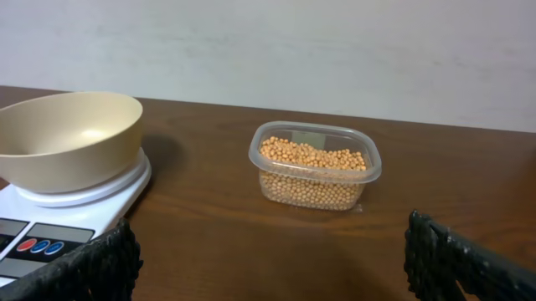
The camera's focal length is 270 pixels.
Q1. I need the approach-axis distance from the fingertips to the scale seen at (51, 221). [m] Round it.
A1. I'd say 0.15 m.

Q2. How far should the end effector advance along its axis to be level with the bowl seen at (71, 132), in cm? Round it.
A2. The bowl seen at (71, 132): 27 cm.

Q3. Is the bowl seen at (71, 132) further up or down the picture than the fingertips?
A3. In the picture, the bowl seen at (71, 132) appears further up.

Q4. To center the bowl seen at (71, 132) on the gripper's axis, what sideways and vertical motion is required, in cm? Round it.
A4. In the tool frame, pointing the fingers straight at the bowl seen at (71, 132) calls for a shift of 27 cm left and 6 cm down.

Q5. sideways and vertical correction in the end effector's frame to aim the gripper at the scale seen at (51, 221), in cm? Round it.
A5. The gripper should go 22 cm left and 11 cm down.

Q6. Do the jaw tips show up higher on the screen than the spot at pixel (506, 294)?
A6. Yes.

